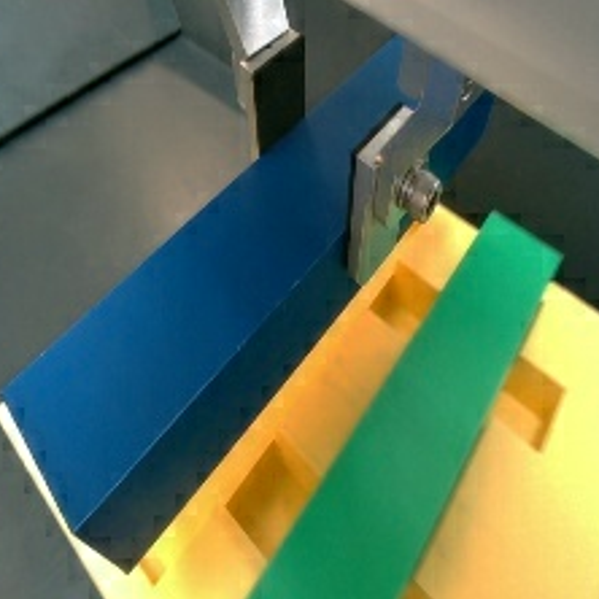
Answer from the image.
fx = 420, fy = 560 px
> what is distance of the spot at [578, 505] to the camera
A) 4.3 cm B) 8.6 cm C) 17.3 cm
C
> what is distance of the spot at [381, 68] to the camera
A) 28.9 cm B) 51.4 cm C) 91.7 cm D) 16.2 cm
D
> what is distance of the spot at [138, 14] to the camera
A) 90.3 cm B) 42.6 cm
B
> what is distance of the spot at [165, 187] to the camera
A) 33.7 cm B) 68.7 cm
A
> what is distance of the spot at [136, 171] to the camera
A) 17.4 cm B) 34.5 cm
B
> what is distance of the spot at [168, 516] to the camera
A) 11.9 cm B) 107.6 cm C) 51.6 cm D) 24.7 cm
A
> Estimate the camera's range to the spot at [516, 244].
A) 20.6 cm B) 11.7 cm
A
